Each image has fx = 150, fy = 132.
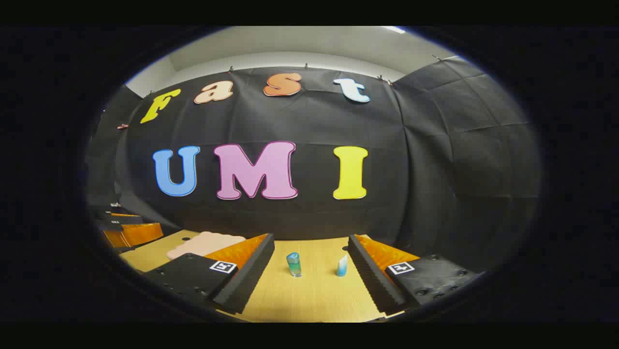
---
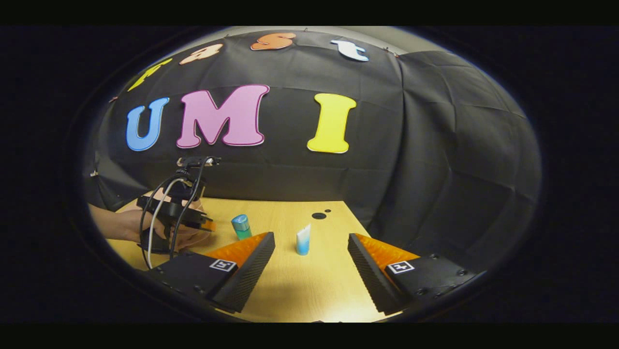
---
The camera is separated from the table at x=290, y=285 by 23.3 centimeters.
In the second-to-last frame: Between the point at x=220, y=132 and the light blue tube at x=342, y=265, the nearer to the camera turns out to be the light blue tube at x=342, y=265.
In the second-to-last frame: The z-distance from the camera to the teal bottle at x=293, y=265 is 36.3 centimeters.
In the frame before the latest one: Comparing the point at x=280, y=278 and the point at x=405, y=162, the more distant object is the point at x=405, y=162.
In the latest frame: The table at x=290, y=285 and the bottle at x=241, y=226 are 18.4 centimeters apart.
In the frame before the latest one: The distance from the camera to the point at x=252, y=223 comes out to 60.9 centimeters.
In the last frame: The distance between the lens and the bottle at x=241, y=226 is 28.4 centimeters.
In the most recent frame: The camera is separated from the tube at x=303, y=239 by 30.3 centimeters.
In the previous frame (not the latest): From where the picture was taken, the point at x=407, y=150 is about 63.6 centimeters away.
